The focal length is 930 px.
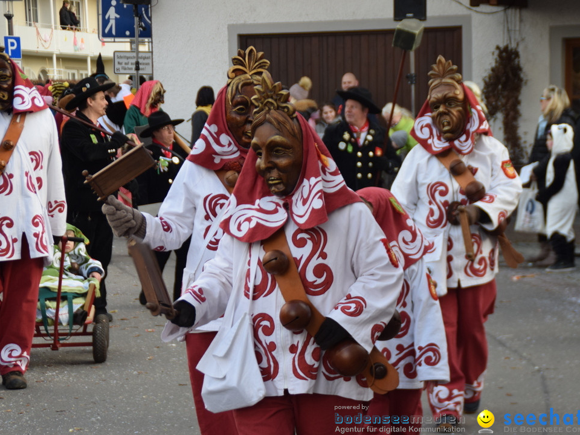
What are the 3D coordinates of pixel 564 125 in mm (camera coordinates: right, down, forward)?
(3104, -1041, 10504)

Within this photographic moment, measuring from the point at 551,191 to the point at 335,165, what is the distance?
309 inches

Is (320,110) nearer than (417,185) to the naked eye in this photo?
No

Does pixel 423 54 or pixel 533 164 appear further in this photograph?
pixel 423 54

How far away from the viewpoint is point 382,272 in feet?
10.5

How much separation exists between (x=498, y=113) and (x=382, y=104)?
6.61 ft

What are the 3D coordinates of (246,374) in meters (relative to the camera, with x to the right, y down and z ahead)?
(-0.15, 0.52, 3.11)

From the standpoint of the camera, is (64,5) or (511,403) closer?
(511,403)

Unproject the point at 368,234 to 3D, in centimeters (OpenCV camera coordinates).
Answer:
(27, 6, 322)

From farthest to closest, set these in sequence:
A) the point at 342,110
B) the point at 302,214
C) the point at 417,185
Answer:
the point at 342,110 > the point at 417,185 > the point at 302,214

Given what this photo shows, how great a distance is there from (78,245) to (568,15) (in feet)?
32.1

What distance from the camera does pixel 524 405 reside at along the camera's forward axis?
5760mm

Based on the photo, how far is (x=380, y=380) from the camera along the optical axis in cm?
318

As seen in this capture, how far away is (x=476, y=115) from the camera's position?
5354mm

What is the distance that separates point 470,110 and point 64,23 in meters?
43.1

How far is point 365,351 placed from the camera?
3.11 metres

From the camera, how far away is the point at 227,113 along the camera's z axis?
4110 millimetres

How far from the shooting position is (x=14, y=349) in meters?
6.14

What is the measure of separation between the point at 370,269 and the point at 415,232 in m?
1.07

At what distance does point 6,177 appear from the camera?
5955mm

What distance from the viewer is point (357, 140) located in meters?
8.55

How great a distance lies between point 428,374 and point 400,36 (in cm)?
359

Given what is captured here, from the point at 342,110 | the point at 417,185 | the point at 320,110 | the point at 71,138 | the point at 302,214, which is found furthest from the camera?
the point at 320,110
